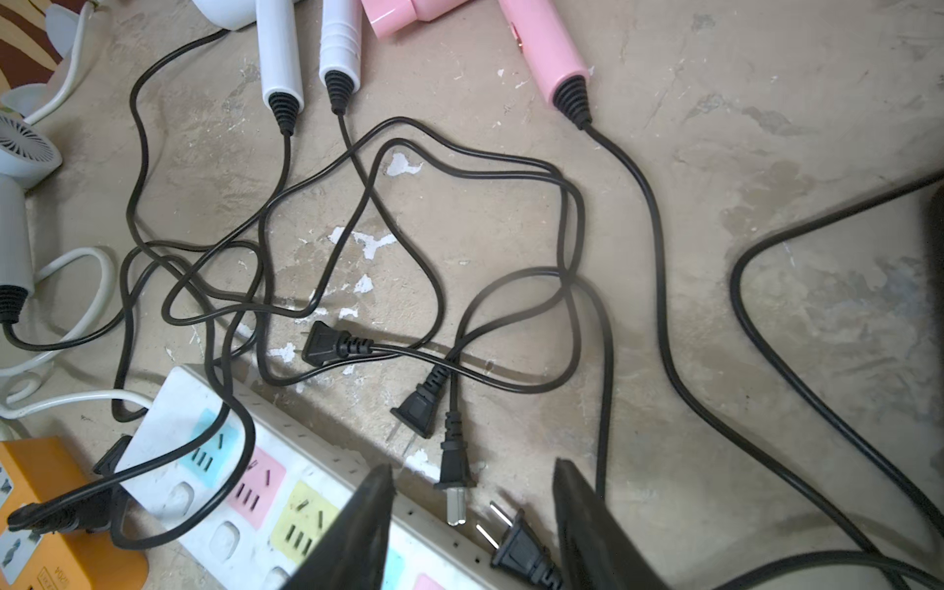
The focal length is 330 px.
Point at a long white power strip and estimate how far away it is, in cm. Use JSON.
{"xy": [250, 544], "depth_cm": 18.6}
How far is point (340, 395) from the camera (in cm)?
23.1
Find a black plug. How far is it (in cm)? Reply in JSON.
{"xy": [522, 556], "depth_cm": 17.0}
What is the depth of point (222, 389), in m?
0.212
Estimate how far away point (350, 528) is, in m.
0.069
